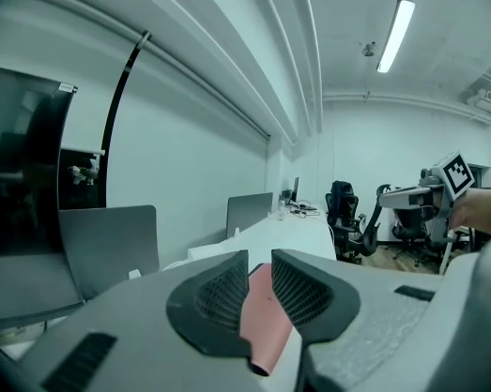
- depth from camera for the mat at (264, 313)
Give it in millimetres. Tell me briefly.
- The camera is separated from the mat at (264, 313) by 316 millimetres.
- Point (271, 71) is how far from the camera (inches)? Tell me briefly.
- Looking through the camera, point (271, 71) is about 41.5 inches away.
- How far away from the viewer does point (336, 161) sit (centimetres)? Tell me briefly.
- Relative to the camera, point (336, 161) sits at a depth of 236.5 centimetres.
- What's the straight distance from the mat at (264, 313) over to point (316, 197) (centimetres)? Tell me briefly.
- Point (316, 197) lies at a distance from the mat at (264, 313) of about 264.7 centimetres.
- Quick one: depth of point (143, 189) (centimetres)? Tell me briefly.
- Point (143, 189) lies at roughly 62.0 centimetres from the camera.
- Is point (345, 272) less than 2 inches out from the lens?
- No.
